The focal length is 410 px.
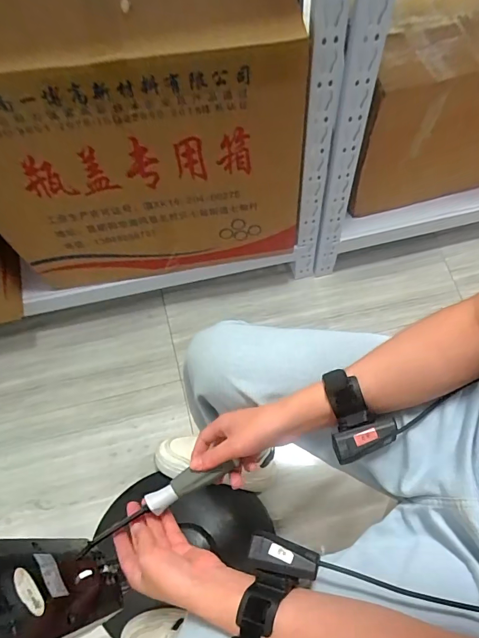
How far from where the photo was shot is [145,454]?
1.01 m

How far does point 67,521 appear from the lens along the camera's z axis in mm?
934

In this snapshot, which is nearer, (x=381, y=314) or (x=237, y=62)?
(x=237, y=62)

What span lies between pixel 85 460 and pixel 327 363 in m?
0.79

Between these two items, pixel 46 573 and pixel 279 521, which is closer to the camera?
pixel 46 573

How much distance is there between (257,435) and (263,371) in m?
0.09

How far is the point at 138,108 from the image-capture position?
2.659 ft

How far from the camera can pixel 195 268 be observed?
44.30 inches

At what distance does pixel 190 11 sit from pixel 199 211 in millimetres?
315

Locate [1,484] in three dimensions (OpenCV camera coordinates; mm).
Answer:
(-580, 431, 1014)

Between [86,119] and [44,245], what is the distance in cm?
30.1

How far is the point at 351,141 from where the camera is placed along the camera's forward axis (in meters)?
0.85

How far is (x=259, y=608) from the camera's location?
1.024 ft

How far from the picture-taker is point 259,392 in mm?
477

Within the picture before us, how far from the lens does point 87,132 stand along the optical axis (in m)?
0.84

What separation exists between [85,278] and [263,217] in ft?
1.49

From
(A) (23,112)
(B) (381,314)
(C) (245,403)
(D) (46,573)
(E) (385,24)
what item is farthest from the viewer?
(B) (381,314)

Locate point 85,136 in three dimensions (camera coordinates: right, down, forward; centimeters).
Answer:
(-25.3, -28.2, 84.8)

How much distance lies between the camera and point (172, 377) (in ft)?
3.65

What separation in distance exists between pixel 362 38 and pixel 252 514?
35.00 inches

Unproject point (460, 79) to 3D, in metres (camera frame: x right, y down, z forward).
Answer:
(0.435, -0.431, 0.881)

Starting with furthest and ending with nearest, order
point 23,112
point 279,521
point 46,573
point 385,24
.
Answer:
point 279,521 → point 23,112 → point 385,24 → point 46,573

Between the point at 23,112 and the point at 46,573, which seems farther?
the point at 23,112
